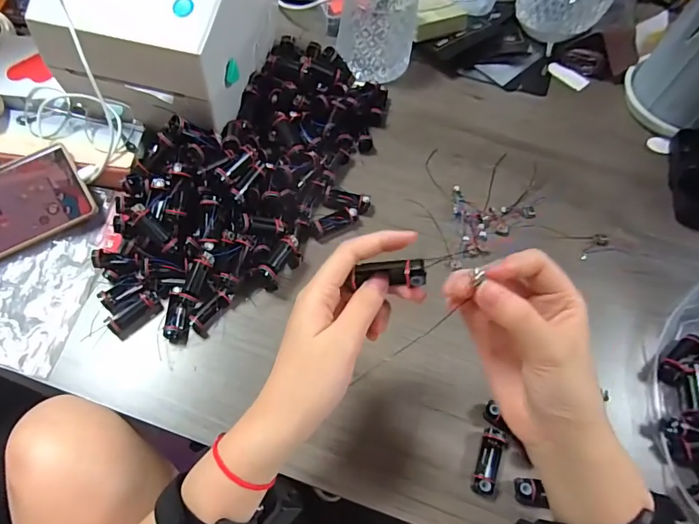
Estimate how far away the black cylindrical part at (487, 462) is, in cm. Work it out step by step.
Edge pixels: (497, 428), (481, 497)
Actual span ≈ 5.6 cm
Span in the image = √((497 − 481)² + (497 − 428)²) = 71 px
Focal length ≈ 440 px
Depth = focal length × actual span ÷ span in the image = 440 × 5.6 ÷ 71 = 34.7 cm
